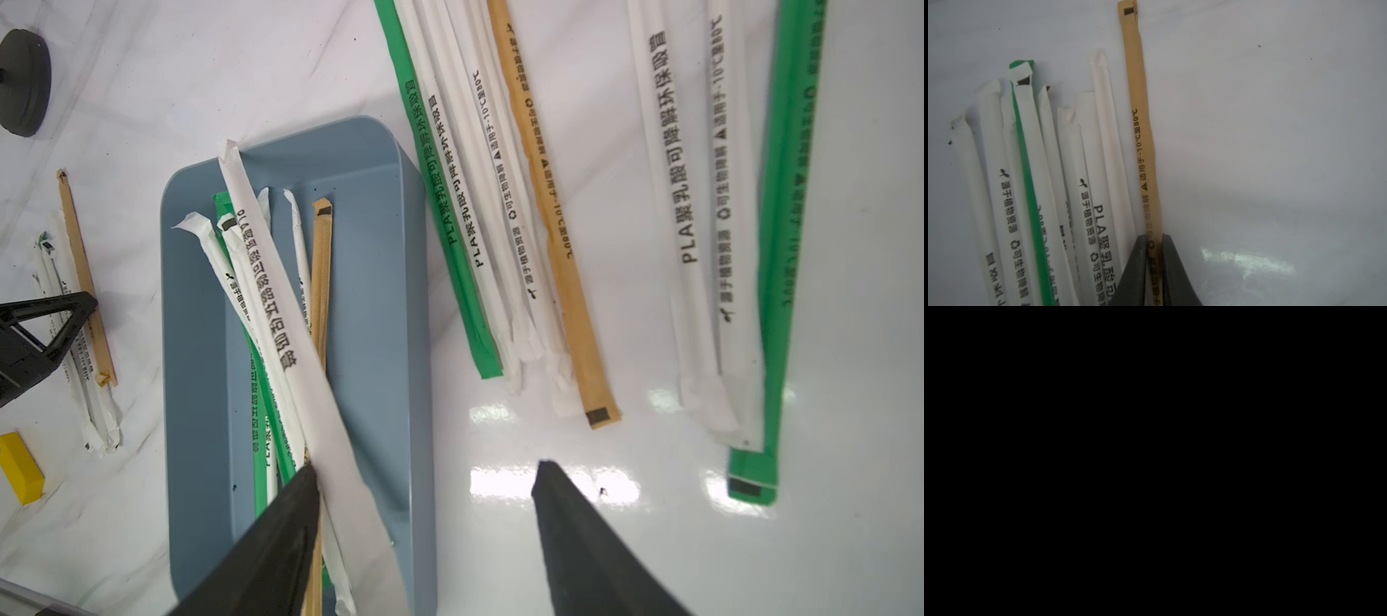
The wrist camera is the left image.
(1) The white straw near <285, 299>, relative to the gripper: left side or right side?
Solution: left
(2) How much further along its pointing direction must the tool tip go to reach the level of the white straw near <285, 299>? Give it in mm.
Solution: 38 mm
